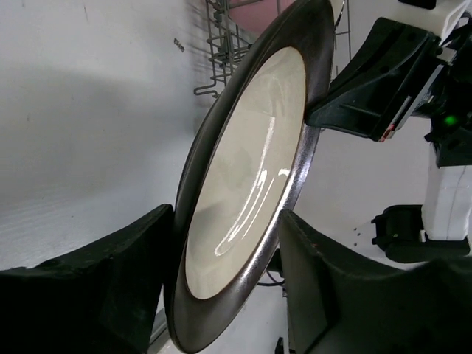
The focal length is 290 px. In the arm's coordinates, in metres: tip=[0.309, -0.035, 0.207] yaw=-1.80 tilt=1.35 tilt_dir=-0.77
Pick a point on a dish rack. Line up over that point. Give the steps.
Dish rack: pixel (230, 43)
Spot straight below the gripper: (2, 208)
Offset right in the picture ≈ 0.245 m
Offset up in the picture ≈ 0.255 m
Picture right, in the arm's axes = (cos(yaw), sin(yaw)) = (cos(-1.80), sin(-1.80)) = (-0.227, -0.974)
Picture up, in the arm's axes = (-sin(yaw), cos(yaw)) = (0.974, -0.227)
Move = offset right × picture right + offset up × picture up = 0.245 × (-0.227, -0.974) + 0.255 × (0.974, -0.227) = (0.193, -0.297) m
Target = tip + move = (0.309, -0.035) + (0.193, -0.297) = (0.502, -0.332) m
Distance to move = √(0.193² + (-0.297)²) = 0.354 m
Already lined up (within 0.02 m)? 0.354 ≥ 0.02, so no
